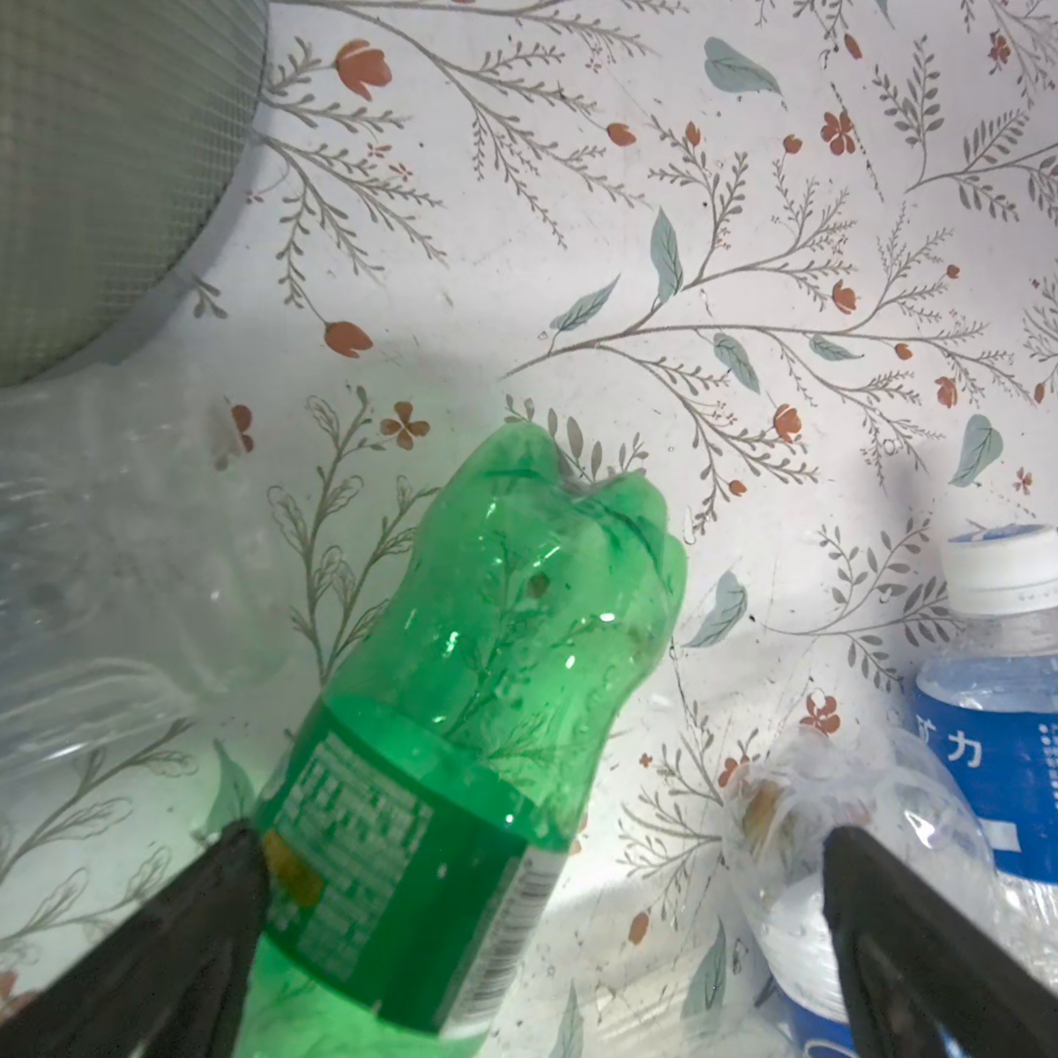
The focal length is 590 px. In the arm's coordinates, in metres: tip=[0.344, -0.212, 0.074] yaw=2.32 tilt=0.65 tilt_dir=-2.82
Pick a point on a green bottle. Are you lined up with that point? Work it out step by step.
Green bottle: pixel (488, 659)
Going straight down, the gripper lands at: (543, 831)
Offset right in the image ~ -0.010 m
Offset up in the image ~ 0.029 m
Image right, in the arm's axes = (cos(yaw), sin(yaw)) = (cos(2.32), sin(2.32)) = (-0.681, 0.732)
Image up, in the arm's axes = (-sin(yaw), cos(yaw)) = (-0.732, -0.681)
Move = offset right * image right + offset up * image up = -0.010 * (-0.681, 0.732) + 0.029 * (-0.732, -0.681) = (-0.014, -0.027) m
Goal = tip + move = (0.344, -0.212) + (-0.014, -0.027) = (0.330, -0.239) m
Length of the move = sqrt((-0.014)**2 + (-0.027)**2) = 0.030 m
Lined up (within 0.02 m)? 0.030 >= 0.02, so no
